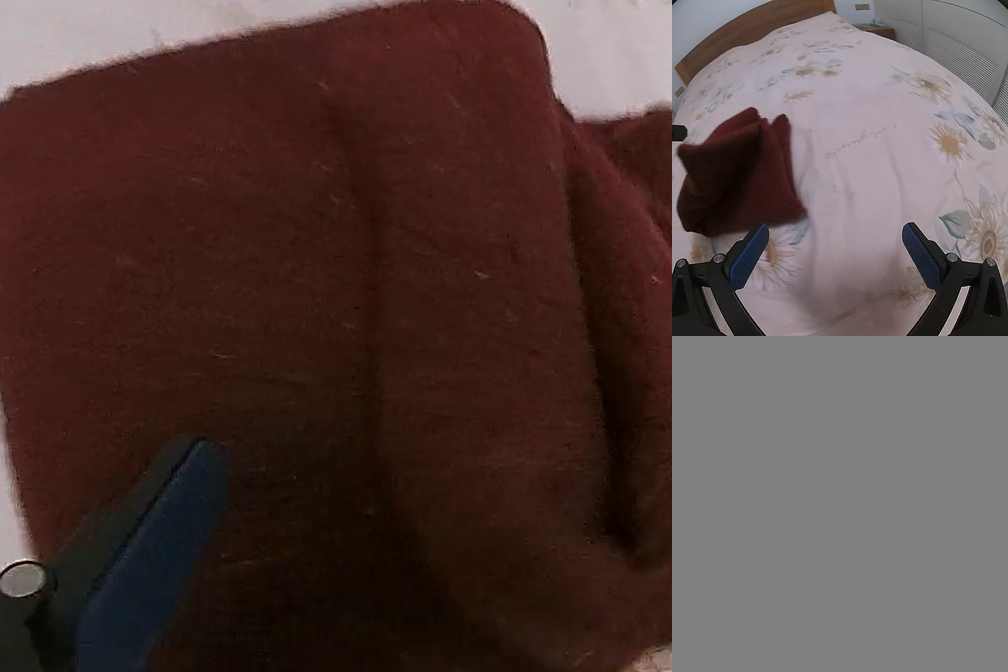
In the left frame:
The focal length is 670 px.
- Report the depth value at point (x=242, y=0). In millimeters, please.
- That's 270 millimeters.
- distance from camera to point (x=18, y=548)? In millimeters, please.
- Somewhere near 243 millimeters.
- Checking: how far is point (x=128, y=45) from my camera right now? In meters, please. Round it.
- Close to 0.27 meters.
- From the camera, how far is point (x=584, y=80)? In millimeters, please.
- Roughly 256 millimeters.
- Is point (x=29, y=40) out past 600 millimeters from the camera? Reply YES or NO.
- NO
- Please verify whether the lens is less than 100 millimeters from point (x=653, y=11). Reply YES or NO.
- NO
